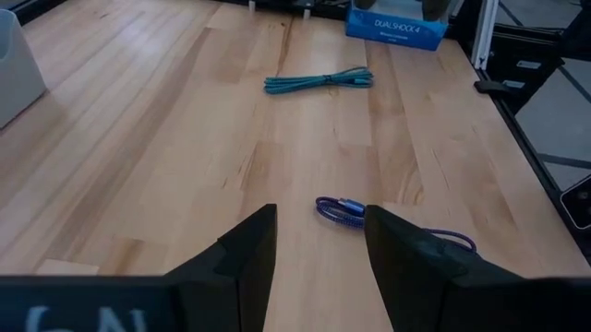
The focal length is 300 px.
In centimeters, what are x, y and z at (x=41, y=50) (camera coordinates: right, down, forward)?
(-35.8, -16.7, 41.3)

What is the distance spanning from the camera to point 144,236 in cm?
25.4

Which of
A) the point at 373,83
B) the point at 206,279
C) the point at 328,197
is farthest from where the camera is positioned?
the point at 373,83

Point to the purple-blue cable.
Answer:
(343, 211)

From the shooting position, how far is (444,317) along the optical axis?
0.060 metres

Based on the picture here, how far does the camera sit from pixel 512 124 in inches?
16.99

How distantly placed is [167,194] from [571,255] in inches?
15.73

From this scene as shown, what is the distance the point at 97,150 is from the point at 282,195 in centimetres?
19.8

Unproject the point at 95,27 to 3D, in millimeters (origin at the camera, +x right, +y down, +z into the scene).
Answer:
(-324, -229, 474)

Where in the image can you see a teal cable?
[319,81]

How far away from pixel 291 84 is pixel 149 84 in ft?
0.620

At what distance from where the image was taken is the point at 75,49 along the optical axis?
1.395 feet

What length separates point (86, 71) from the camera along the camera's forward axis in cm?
39.4

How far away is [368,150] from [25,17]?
557 mm

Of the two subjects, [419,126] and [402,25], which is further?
[402,25]

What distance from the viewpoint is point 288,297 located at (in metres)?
0.235

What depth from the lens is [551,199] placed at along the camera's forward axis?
338 millimetres

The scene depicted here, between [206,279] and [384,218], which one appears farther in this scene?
[384,218]

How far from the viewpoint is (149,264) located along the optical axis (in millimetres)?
239

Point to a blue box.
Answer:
[397,23]
